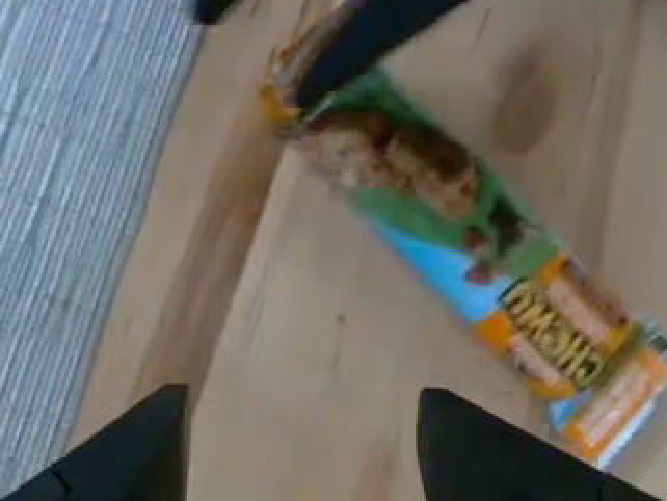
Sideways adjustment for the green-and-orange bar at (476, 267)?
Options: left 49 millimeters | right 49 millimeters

right 49 millimeters

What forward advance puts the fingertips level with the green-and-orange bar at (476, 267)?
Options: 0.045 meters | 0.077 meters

0.077 meters

